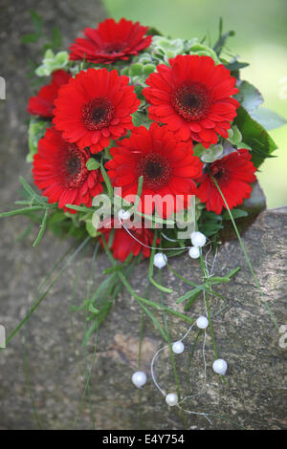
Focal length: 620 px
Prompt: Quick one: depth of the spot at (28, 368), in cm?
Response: 63.4

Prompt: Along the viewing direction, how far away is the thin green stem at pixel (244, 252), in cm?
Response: 51.3

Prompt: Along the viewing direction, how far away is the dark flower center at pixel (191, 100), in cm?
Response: 51.0

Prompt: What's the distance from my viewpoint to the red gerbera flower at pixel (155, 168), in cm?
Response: 50.8

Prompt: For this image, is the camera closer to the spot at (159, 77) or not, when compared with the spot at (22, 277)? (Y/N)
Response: Y

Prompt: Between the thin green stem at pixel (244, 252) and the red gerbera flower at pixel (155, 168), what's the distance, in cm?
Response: 10.1

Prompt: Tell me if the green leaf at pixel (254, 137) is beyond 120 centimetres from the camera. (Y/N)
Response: N

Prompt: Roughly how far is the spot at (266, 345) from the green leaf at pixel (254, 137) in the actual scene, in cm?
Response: 17.9

